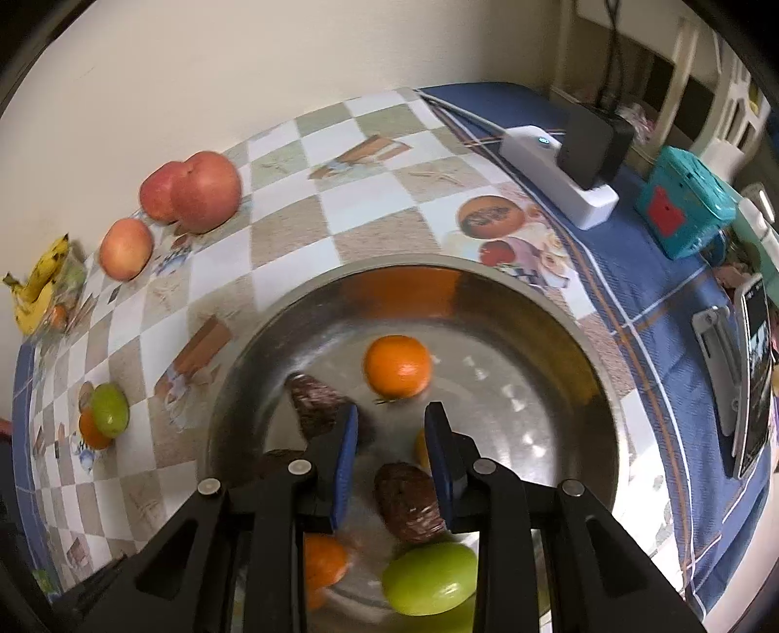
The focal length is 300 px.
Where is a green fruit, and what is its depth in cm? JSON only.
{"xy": [431, 579], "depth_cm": 9.9}
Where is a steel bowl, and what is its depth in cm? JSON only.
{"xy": [520, 381], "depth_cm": 16.0}
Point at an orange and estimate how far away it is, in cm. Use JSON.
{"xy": [396, 365], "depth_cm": 14.4}
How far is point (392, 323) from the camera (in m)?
0.18
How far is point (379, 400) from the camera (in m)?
0.17
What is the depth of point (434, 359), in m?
0.17
